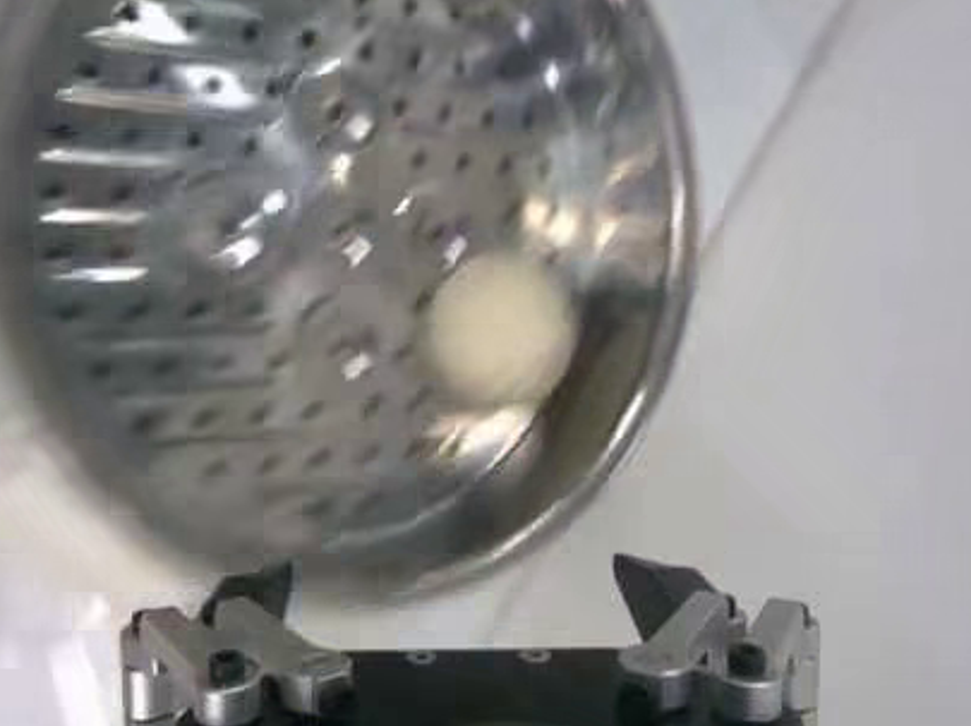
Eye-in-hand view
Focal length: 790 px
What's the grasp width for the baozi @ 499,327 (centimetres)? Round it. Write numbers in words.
seven centimetres
